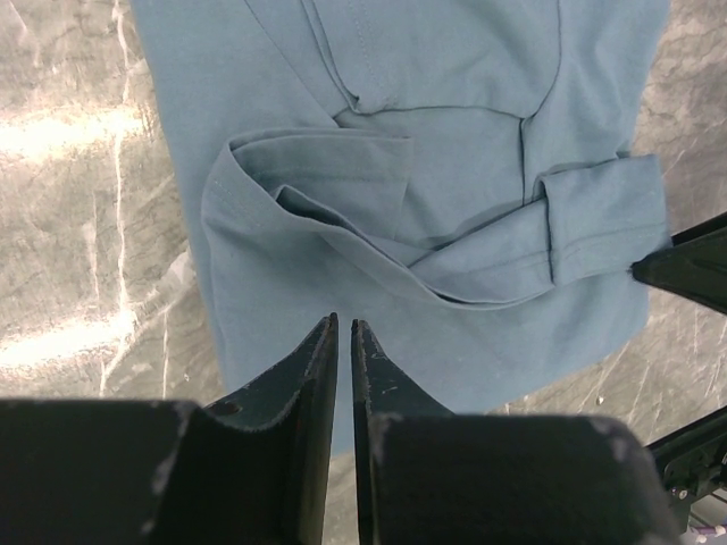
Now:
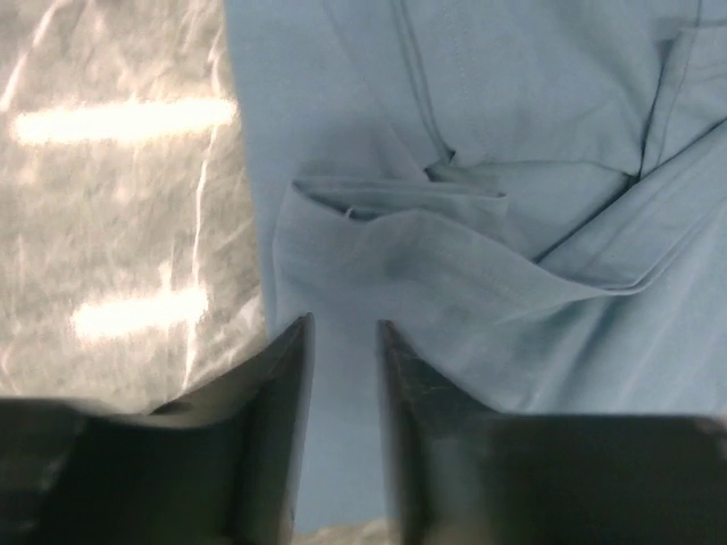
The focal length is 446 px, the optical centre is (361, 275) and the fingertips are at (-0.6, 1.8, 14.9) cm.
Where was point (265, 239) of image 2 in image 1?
[189, 193]
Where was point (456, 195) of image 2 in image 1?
[365, 138]
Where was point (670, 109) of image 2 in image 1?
[556, 55]
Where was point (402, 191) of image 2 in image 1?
[318, 135]
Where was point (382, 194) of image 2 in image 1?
[301, 140]
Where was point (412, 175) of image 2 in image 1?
[323, 122]
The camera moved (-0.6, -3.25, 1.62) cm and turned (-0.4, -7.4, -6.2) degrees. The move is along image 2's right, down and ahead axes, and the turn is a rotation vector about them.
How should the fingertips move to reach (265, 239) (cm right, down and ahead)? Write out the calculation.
Same point in image 1: (189, 193)
Lens distortion: small
With the camera's turn undone = (189, 193) rotated by (0.4, 7.4, 6.2) degrees = (262, 179)
Disparity in y = 179 - 239 = -60 px
Pixels from centre = 179 - 275 = -96 px
Depth = (focal length * move down - pixels from centre * move ahead) / disparity = (446 * (-3.25) - (-96) * 1.62) / (-60) = (-1449.5 - (-155.52)) / (-60) = -1293.98 / (-60) = 21.6 cm
Right of the camera = (x - centre x) * depth / focal length = (265 - 361) * 21.6 / 446 = -4.6 cm
Down from the camera = (y - centre y) * depth / focal length = (239 - 275) * 21.6 / 446 = -1.7 cm
Offset = (right, down, depth) - fingertips = (-4.6, -1.7, 21.6) - (-0.6, 1.8, 14.9) = (-4.0, -3.5, 6.7) cm
Between the fingers? no
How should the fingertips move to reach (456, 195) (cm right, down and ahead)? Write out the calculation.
Same point in image 1: (365, 138)
Lens distortion: small
With the camera's turn undone = (365, 138) rotated by (0.4, 7.4, 6.2) degrees = (438, 137)
Disparity in y = 137 - 195 = -58 px
Pixels from centre = 137 - 275 = -138 px
Depth = (focal length * move down - pixels from centre * move ahead) / disparity = (446 * (-3.25) - (-138) * 1.62) / (-58) = (-1449.5 - (-223.56)) / (-58) = -1225.94 / (-58) = 21.1 cm
Right of the camera = (x - centre x) * depth / focal length = (456 - 361) * 21.1 / 446 = 4.5 cm
Down from the camera = (y - centre y) * depth / focal length = (195 - 275) * 21.1 / 446 = -3.8 cm
Offset = (right, down, depth) - fingertips = (4.5, -3.8, 21.1) - (-0.6, 1.8, 14.9) = (5.1, -5.6, 6.2) cm
Between the fingers? no
